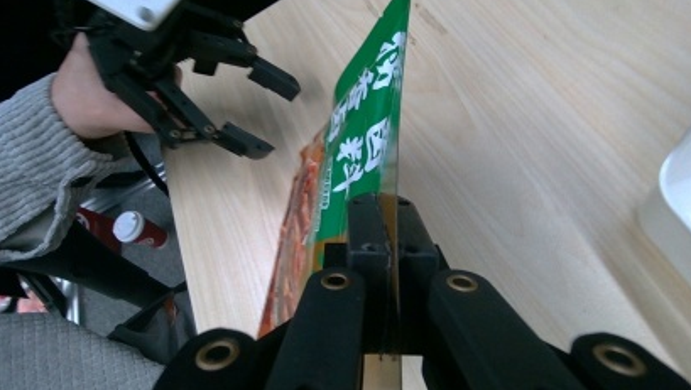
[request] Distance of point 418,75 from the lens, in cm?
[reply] 30.7cm
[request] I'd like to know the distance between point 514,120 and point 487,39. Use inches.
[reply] 3.2in
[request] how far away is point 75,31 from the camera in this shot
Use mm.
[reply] 228mm
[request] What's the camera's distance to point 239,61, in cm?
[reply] 27.6cm
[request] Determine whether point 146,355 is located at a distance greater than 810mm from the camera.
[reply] no
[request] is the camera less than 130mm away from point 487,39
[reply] no
